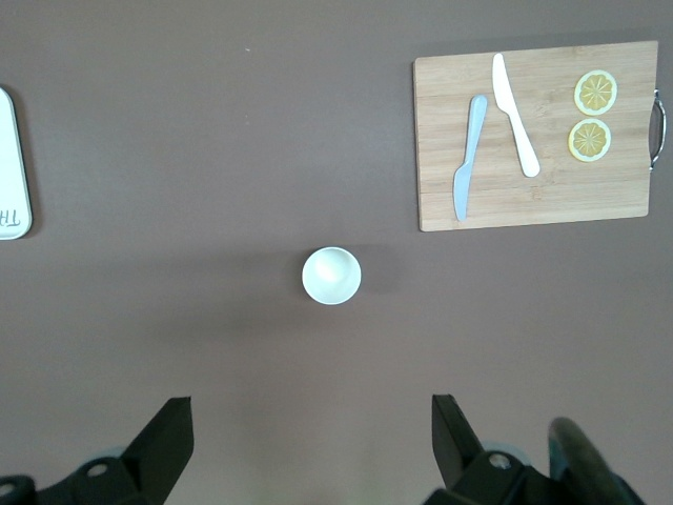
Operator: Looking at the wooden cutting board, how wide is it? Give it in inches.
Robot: Approximately 12.9 in.
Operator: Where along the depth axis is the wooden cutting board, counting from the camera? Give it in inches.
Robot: Approximately 23.0 in.
